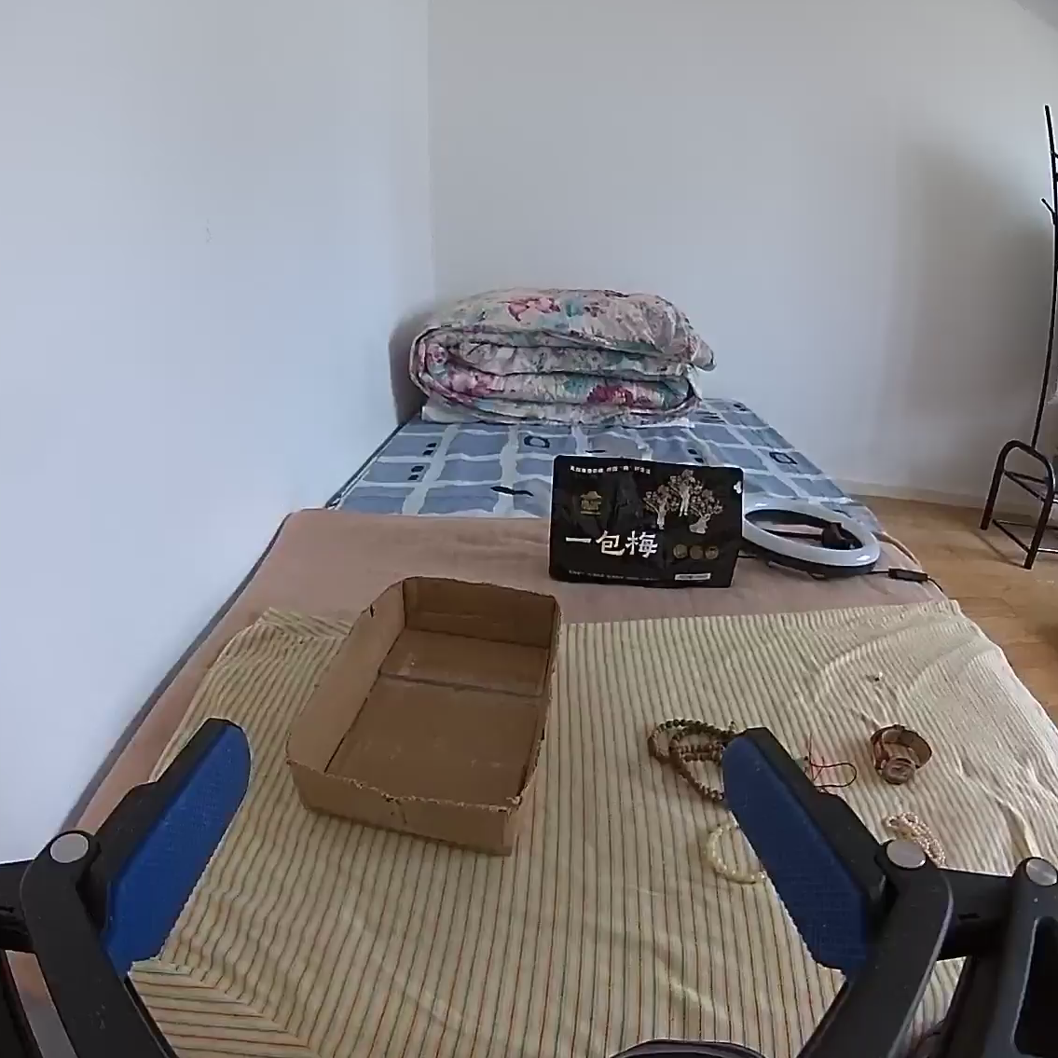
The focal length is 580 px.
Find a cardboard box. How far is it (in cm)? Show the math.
Location: (419, 732)
Endpoints: (322, 677), (544, 730)
Size in pixels = sqrt((544 - 322)^2 + (730 - 677)^2) = 228 px
Real size: about 19.0 cm
Depth = focal length * real size / size in pixels = 580 * 19.0 / 228 = 48.3 cm
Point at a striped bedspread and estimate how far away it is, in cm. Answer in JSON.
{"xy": [330, 958], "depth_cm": 29.2}
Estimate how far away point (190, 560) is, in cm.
59.1
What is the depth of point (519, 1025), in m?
0.254
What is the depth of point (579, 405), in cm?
136.4
